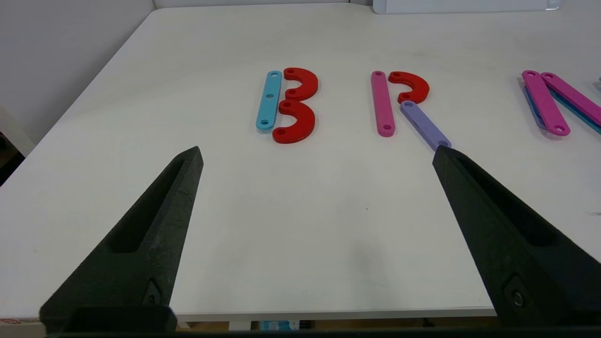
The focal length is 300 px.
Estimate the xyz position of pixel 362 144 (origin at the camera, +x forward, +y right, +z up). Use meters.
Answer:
(0.319, 0.068, 0.024)

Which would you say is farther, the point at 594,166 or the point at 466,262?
the point at 594,166

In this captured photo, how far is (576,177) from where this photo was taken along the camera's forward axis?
28.0 cm

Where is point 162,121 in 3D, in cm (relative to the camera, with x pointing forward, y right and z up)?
(35.8, -16.0, 5.4)

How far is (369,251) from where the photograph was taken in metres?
0.24

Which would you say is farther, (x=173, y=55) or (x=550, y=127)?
(x=173, y=55)

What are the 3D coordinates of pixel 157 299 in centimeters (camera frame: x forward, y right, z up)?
(7.9, -3.7, -3.5)

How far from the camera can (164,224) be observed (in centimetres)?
8.4

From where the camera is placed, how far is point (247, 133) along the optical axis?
337 mm

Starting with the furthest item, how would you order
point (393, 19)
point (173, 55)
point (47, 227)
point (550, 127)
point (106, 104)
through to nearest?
1. point (393, 19)
2. point (173, 55)
3. point (106, 104)
4. point (550, 127)
5. point (47, 227)

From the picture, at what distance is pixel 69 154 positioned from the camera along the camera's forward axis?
324 millimetres

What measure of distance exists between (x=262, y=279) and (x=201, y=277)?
0.153 ft

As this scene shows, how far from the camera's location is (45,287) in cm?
22.4

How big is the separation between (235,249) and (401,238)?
0.435ft

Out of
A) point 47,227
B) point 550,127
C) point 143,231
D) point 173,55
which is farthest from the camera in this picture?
point 173,55

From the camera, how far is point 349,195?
0.897ft

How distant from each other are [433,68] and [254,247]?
0.35m

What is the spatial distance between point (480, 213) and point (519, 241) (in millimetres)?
17

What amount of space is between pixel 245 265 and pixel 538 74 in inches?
16.79

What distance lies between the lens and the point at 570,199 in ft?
0.86

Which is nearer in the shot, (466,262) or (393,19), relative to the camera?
(466,262)

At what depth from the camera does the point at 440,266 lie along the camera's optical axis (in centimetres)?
22.5

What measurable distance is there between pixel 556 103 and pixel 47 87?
2.062ft
